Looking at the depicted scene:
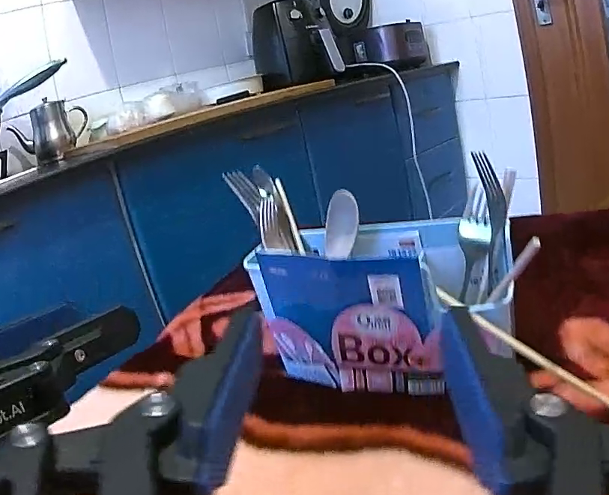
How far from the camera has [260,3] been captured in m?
1.51

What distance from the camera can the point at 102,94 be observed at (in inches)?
47.22

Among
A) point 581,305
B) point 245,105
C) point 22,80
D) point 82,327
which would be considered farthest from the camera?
point 245,105

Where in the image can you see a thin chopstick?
(544,364)

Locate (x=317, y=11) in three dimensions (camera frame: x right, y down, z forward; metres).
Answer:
(0.028, -0.723, 1.285)

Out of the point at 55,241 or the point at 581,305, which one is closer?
the point at 581,305

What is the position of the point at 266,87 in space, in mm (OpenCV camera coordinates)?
(-124, -488, 1353)

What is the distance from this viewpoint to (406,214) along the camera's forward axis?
1.41 meters

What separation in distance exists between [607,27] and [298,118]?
3.286ft

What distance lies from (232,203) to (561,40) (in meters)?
1.13

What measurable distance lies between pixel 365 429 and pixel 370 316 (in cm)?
7.9

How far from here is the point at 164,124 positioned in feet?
2.70

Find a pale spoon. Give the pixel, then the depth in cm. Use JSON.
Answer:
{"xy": [342, 224], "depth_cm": 34.2}

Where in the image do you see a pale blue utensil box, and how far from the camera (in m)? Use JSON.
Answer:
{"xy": [356, 318], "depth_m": 0.305}

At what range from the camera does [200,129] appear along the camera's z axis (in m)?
0.88

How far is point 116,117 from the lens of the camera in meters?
1.09

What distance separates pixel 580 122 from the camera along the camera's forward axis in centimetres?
125.2

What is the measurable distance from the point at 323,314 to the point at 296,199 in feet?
2.57

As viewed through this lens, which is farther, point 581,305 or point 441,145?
point 441,145

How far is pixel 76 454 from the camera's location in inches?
2.84
